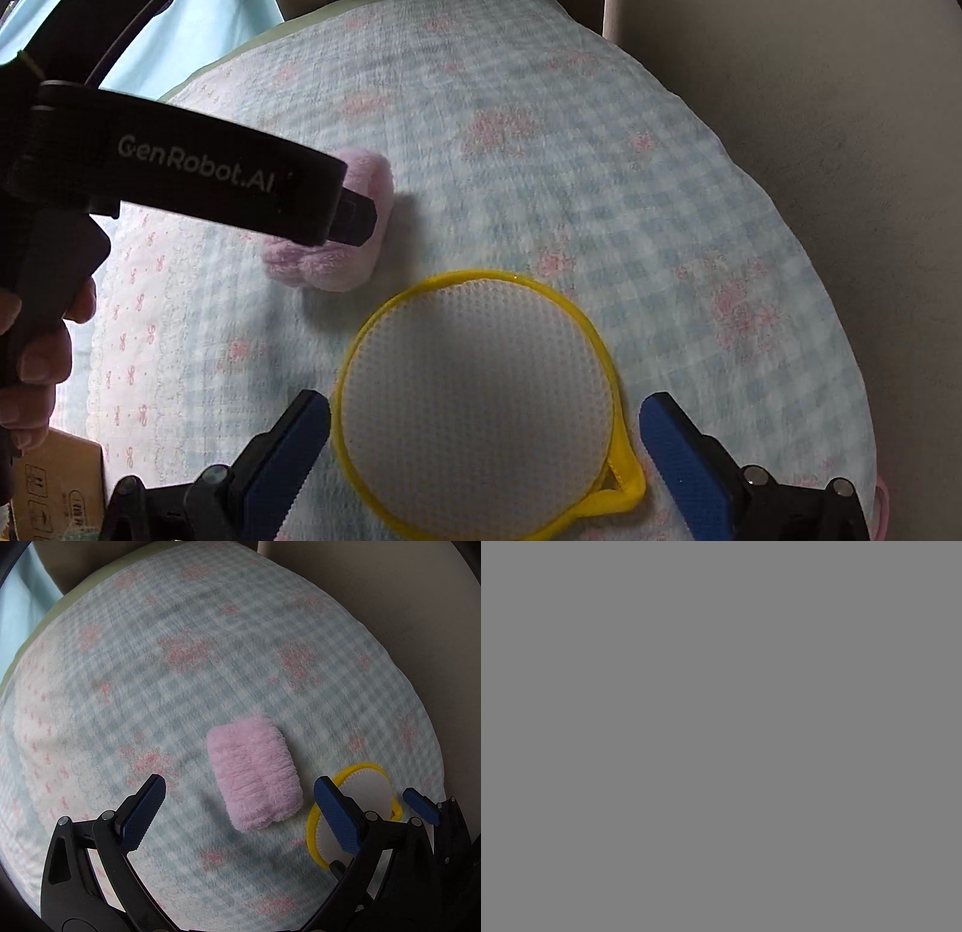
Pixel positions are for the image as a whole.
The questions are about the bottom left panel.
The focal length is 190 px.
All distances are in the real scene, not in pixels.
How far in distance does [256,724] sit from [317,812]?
8.9 cm

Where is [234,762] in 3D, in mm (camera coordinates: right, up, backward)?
(-4, -22, -108)

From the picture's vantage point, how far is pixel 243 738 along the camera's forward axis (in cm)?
11.3

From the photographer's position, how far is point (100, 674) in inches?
6.05

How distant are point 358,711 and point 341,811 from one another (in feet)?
0.403

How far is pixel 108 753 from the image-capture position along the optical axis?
14.1 cm

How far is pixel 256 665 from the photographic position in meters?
0.163

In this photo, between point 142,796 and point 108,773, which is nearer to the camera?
point 142,796

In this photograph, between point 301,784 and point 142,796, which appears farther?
point 301,784

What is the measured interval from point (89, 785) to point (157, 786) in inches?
4.34

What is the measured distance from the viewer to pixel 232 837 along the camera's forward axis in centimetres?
13.4

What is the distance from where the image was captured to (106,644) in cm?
16.1

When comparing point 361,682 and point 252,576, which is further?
point 252,576

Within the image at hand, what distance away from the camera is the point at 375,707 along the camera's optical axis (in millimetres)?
162

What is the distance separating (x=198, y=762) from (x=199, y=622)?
0.140 m

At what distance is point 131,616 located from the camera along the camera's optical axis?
169 millimetres

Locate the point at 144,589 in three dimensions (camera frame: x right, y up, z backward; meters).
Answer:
(-0.136, 0.191, -0.180)
